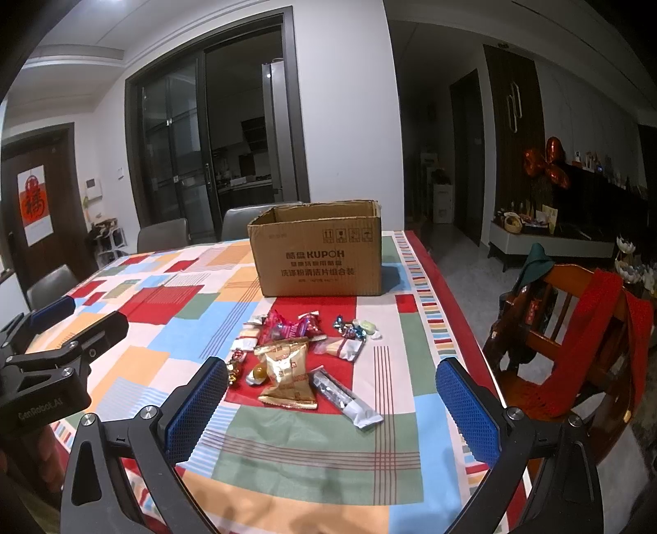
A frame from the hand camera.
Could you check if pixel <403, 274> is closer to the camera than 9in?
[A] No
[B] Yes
A
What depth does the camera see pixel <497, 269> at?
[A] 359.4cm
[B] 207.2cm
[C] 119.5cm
B
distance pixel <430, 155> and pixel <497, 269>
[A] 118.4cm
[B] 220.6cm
B
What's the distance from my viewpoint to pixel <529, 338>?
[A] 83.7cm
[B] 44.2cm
B
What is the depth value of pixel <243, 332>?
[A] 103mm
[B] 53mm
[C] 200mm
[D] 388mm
D
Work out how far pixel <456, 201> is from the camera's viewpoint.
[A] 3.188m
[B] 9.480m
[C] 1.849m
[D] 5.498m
A
